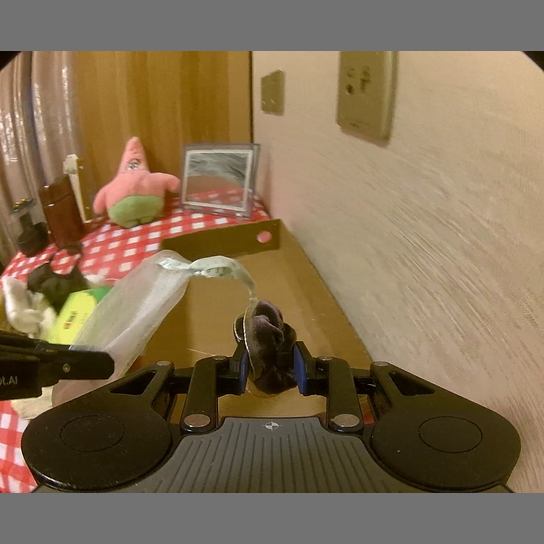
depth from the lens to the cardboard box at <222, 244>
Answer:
17.0 inches, roughly.
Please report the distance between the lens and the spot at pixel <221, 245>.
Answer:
About 17.0 inches.
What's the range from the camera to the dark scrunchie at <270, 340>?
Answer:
I'd say 5.3 inches.
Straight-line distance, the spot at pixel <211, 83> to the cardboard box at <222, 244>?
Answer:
approx 19.0 inches
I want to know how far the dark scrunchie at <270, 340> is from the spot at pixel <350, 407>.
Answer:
3.0 inches
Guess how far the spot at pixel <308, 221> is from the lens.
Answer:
It's 14.2 inches away.
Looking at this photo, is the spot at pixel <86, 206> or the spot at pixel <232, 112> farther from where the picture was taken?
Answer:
I'd go with the spot at pixel <86, 206>.
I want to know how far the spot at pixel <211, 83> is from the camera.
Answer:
The camera is 19.9 inches from the spot at pixel <211, 83>.
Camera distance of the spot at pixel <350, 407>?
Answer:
It's 2.4 inches away.
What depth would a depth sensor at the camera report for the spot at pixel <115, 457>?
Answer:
That's 1.4 inches.
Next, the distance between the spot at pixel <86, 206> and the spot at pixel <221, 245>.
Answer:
Close to 39.3 inches.
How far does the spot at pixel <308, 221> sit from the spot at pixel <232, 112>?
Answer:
My estimate is 18.6 inches.
